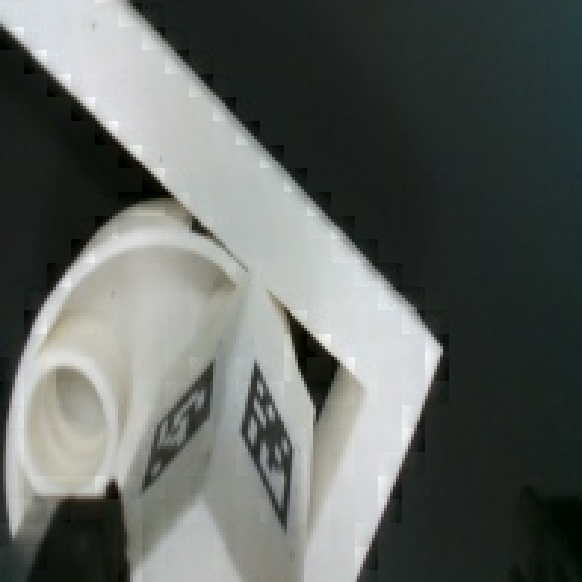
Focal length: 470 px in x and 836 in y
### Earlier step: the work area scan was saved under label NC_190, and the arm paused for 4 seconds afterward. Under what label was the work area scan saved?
NC_190

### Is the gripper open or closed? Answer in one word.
Open

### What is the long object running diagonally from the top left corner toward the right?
It is a flat white bar that bends at a corner on the right.

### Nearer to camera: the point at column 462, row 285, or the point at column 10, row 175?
The point at column 10, row 175.

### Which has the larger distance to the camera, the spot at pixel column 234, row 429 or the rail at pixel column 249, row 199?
The rail.

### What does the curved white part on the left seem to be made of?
It seems to be made of smooth white plastic.

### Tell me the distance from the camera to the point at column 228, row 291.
15.6 cm.

